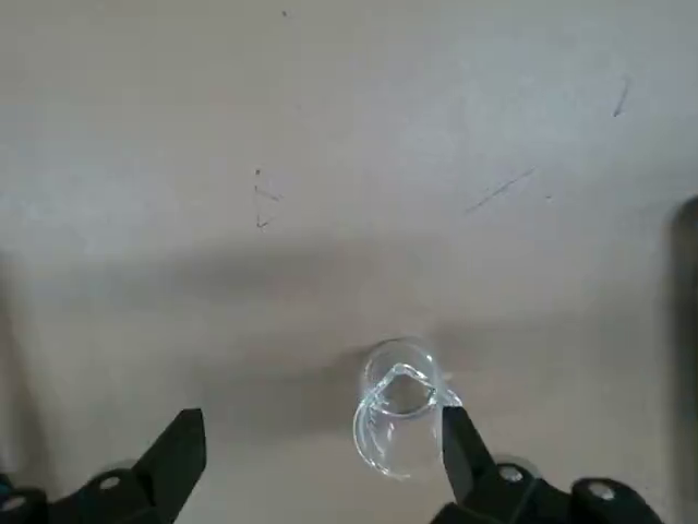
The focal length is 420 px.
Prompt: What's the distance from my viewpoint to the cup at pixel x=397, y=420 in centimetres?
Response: 24.5 centimetres

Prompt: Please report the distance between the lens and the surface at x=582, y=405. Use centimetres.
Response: 23.8 centimetres

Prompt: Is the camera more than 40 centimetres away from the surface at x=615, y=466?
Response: no

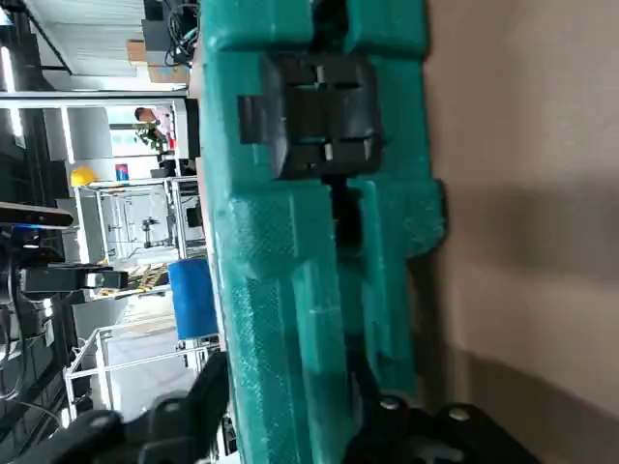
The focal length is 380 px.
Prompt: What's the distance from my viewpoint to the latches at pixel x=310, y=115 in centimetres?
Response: 13.3 centimetres

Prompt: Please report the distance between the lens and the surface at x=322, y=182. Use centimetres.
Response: 14.3 centimetres

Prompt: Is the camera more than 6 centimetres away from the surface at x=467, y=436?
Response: yes

